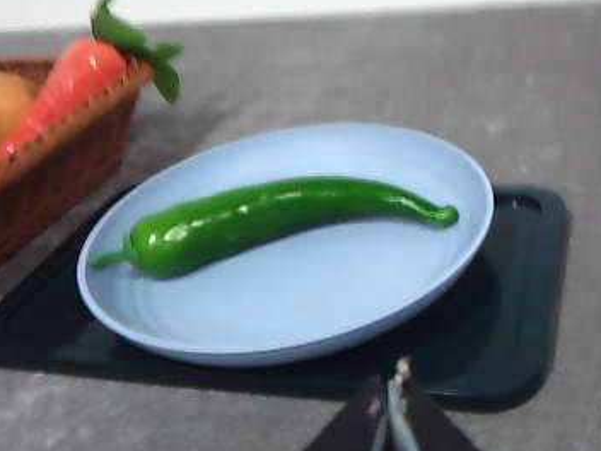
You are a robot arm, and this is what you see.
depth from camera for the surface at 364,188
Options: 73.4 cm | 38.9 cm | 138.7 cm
38.9 cm
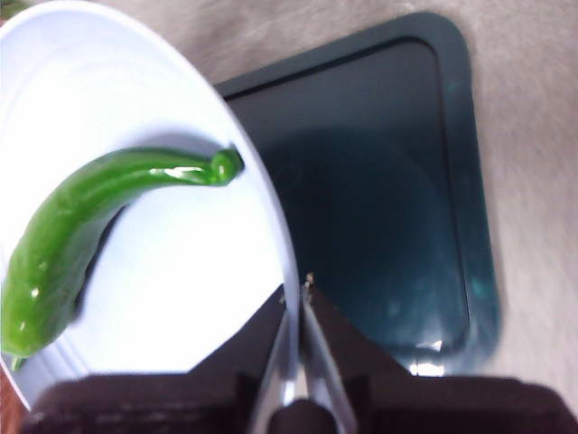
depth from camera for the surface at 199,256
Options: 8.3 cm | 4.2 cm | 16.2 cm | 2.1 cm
16.2 cm
